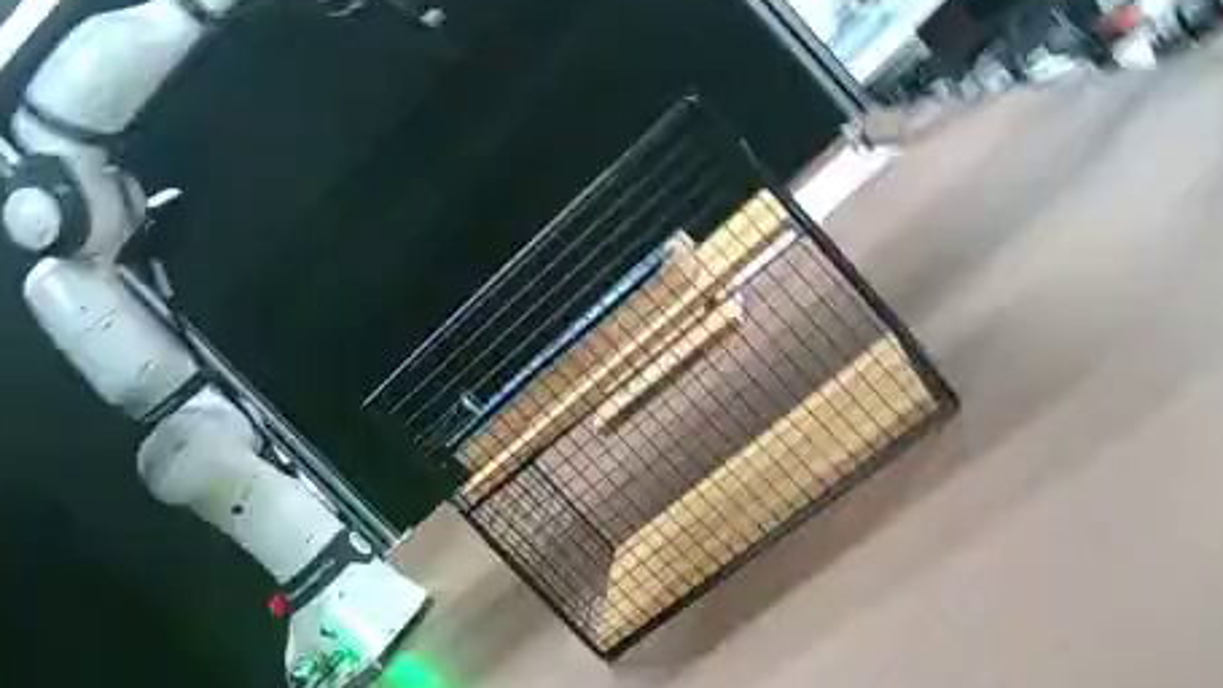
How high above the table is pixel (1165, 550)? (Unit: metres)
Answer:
About 0.00 m.
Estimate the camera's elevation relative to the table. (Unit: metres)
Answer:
About 0.26 m.
